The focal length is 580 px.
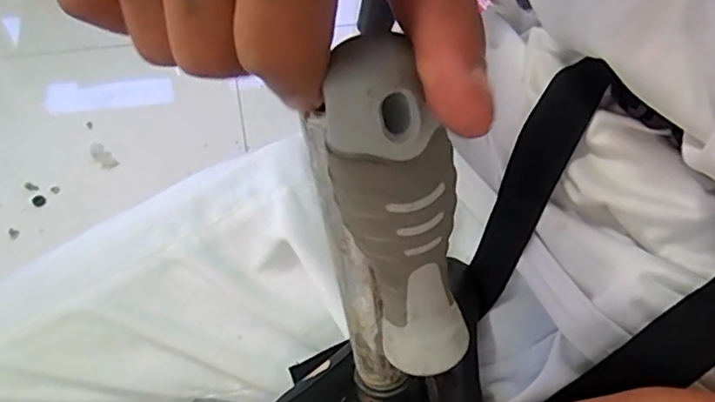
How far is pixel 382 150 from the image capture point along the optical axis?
0.477 feet

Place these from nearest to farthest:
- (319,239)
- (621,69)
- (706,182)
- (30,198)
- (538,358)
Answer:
1. (621,69)
2. (706,182)
3. (538,358)
4. (319,239)
5. (30,198)

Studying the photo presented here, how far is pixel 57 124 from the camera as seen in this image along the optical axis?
3.787ft

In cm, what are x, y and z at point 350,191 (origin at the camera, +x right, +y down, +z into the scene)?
(-0.2, -0.2, 15.5)

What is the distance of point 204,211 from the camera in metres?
0.390

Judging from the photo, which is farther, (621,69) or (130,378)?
(130,378)

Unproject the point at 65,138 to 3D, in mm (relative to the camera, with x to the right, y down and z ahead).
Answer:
(-570, -122, 1139)

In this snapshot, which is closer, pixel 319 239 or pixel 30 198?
pixel 319 239

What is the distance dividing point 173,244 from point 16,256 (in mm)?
760

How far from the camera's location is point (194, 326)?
38.0cm

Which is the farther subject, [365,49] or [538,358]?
[538,358]

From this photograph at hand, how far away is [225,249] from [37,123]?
953 millimetres

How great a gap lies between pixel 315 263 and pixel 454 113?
0.787 feet

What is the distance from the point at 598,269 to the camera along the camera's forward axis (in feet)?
0.965

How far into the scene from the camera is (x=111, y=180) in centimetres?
108.1

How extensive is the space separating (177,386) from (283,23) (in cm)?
33.2

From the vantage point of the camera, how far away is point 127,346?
15.08 inches

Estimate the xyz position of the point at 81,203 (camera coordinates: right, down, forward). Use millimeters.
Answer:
(-498, 4, 1051)

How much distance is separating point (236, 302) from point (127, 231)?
0.316ft

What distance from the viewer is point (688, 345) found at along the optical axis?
0.833 ft

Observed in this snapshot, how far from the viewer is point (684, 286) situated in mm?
272

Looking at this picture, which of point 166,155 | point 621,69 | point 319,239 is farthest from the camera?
point 166,155

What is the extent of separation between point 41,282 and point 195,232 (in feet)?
0.413
